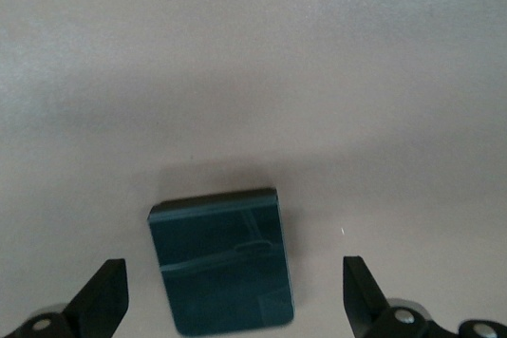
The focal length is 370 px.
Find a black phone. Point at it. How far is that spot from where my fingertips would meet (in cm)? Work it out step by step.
Where the fingertips would meet: pixel (235, 264), depth ~ 16.4 cm
Black phone: pixel (221, 262), depth ~ 20.1 cm
Ahead = object depth - fingertip depth = 20.1 - 16.4 = 3.7 cm
Right of the fingertips ~ -1.0 cm
Down from the fingertips ~ 1.2 cm
Total distance = sqrt(ahead**2 + right**2 + down**2) = sqrt(3.7**2 + (-1.0)**2 + 1.2**2) = 4.0 cm
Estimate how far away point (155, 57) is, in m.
0.190
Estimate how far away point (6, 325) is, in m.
0.228
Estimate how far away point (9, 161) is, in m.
0.203
